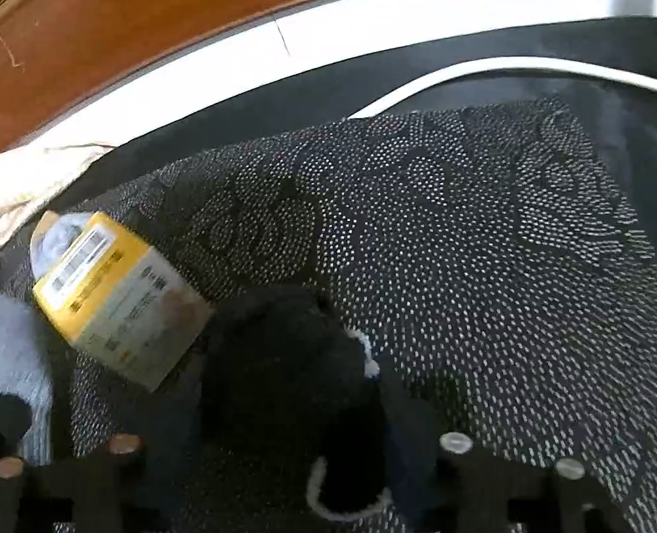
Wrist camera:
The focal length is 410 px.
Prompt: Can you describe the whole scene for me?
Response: A black fabric with swirling pale dots covers most of the view, with a yellow and white box, pale bluish-grey cloth items and a dark bundle of cloth on the left and in the middle. Dark gripper parts with round metal fasteners show along the bottom edge. Behind the fabric are a white cable, a dark surface, a white strip and a reddish-brown area.

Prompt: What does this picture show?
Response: It shows a small yellow and white box, some sock-like items and a dark bundle of cloth lying on a black fabric with a pale dotted pattern.

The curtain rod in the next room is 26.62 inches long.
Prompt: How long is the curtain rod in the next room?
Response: 26.62 inches

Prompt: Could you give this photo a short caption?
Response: Box and socks on patterned fabric

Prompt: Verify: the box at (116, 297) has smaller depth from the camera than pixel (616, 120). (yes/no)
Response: yes

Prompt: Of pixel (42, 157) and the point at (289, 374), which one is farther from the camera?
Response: pixel (42, 157)

